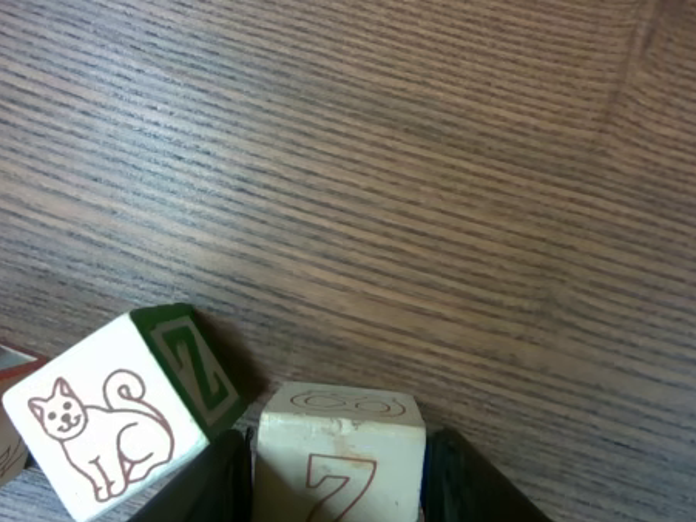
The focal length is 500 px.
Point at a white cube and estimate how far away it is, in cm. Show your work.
Location: (340, 437)
Edges: (255, 467), (419, 481)
Apparent size = √((419 − 255)² + (481 − 467)²) = 165 px
Real size ≈ 2.8 cm
Distance = focal length × real size ÷ apparent size = 500 × 2.8 ÷ 165 = 8.5 cm
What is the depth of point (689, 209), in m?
0.114
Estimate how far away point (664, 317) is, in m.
0.115
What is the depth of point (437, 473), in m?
0.087
